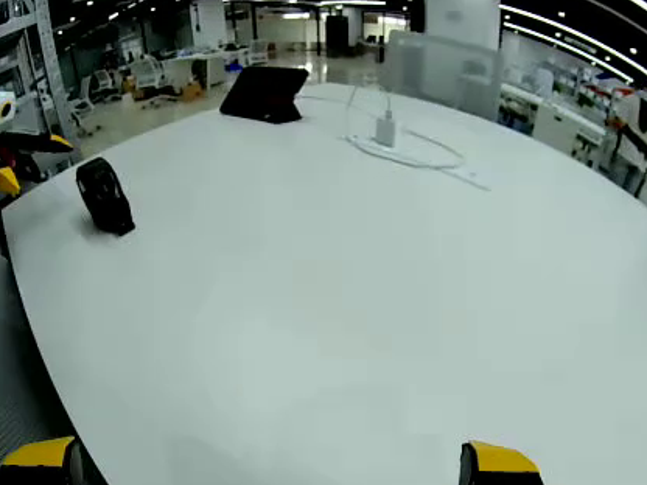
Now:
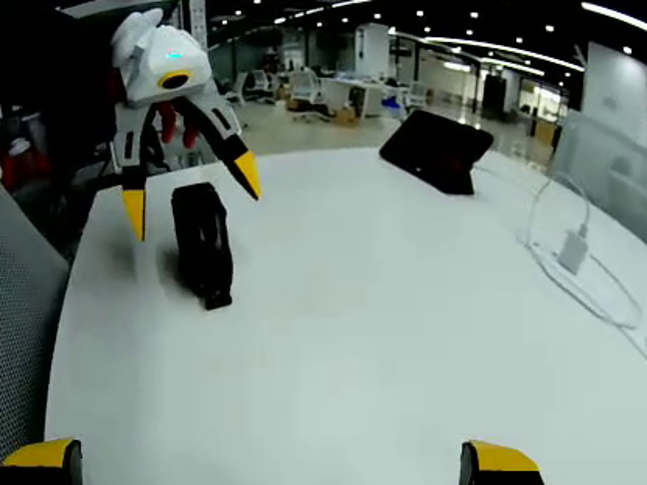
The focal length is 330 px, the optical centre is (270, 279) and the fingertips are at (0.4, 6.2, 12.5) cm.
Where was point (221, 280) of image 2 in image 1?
[124, 216]
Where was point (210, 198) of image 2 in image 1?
[103, 164]
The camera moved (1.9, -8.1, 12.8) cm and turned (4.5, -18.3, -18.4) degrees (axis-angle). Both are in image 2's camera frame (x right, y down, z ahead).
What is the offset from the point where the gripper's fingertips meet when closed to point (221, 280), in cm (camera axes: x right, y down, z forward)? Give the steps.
Match in image 1: (124, 216)
Lens distortion: too large to triangulate
Depth by eye ≈ 29.7 cm
Right of the camera = (x - centre x) × depth / focal length = (221 - 270) × 29.7 / 330 = -4.4 cm
Down from the camera = (y - centre y) × depth / focal length = (280 - 279) × 29.7 / 330 = 0.1 cm
Offset = (right, down, depth) - fingertips = (-4.4, 0.1, 29.7) - (0.4, 6.2, 12.5) = (-4.8, -6.1, 17.2) cm
If I closed now, would that point be between the fingertips? no
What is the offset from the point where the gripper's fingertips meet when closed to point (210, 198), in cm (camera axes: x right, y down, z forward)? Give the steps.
Match in image 1: (103, 164)
Lens distortion: too large to triangulate
Depth by eye ≈ 30.1 cm
Right of the camera ≈ -5.7 cm
Down from the camera ≈ -7.7 cm
Offset = (right, down, depth) - fingertips = (-5.7, -7.7, 30.1) - (0.4, 6.2, 12.5) = (-6.1, -13.9, 17.6) cm
If I closed now, would that point be between the fingertips? no
